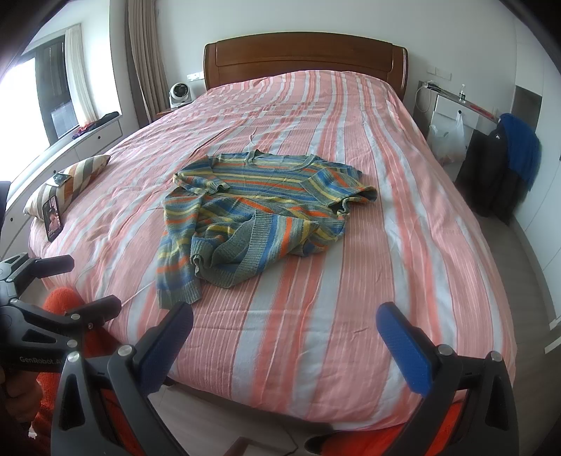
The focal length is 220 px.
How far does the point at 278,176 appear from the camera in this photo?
1.528 ft

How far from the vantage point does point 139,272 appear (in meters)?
0.296

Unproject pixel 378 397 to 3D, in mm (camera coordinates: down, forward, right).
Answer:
(185, 185, 112)

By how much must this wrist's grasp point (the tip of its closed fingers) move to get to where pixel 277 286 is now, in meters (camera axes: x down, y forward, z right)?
(0.023, 0.146, -0.008)

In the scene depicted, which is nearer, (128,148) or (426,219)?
(426,219)

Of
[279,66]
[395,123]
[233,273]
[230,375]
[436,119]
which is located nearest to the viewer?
[230,375]

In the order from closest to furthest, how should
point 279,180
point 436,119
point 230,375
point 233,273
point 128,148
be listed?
point 230,375 < point 233,273 < point 279,180 < point 128,148 < point 436,119

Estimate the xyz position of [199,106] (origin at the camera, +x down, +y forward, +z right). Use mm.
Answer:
(-877, 1143, -550)

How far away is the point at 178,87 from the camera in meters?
1.620

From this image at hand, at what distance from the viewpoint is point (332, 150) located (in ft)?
1.880

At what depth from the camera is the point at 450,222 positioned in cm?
35.3

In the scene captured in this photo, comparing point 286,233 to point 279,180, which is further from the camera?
point 279,180

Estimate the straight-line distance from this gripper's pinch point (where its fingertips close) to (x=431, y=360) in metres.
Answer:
0.091

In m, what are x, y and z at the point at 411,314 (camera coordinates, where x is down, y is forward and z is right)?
(0.099, 0.239, 0.171)

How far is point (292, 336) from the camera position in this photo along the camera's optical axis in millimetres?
235

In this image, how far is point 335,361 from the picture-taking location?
0.216 meters

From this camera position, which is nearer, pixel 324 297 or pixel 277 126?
pixel 324 297

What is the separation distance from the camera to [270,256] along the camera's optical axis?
0.923ft

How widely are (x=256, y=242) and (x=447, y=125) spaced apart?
1672 millimetres

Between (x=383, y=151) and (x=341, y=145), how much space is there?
129mm

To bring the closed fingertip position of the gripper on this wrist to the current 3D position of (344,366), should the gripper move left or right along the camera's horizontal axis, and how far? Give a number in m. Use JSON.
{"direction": "right", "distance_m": 0.069}

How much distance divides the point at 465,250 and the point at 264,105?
117.0 cm

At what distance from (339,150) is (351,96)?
3.098 feet

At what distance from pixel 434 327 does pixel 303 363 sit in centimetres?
18.0

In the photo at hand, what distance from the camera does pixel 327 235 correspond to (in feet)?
1.062

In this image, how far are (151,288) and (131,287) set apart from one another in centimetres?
4.6

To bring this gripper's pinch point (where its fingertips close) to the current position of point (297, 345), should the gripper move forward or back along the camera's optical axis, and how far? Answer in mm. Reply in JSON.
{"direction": "forward", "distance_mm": 100}
